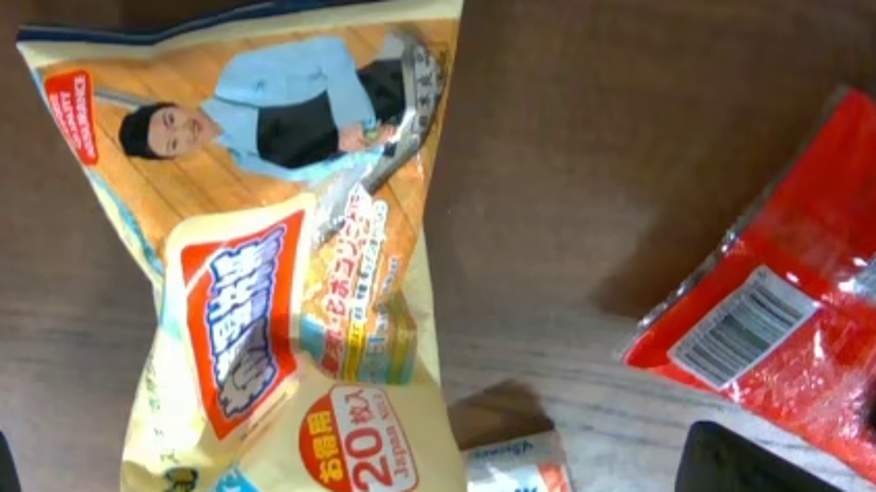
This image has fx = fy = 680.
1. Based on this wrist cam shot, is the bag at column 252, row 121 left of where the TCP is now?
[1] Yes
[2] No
[1]
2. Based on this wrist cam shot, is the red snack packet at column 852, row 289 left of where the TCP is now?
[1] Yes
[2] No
[2]
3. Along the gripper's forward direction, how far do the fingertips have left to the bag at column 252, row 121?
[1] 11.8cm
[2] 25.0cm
[1]
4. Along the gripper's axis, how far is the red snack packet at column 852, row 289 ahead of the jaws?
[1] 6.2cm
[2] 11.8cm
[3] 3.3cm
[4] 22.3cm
[2]
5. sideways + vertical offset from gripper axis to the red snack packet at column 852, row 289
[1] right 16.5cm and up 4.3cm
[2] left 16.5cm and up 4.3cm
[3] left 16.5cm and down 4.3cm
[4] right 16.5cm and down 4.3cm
[4]
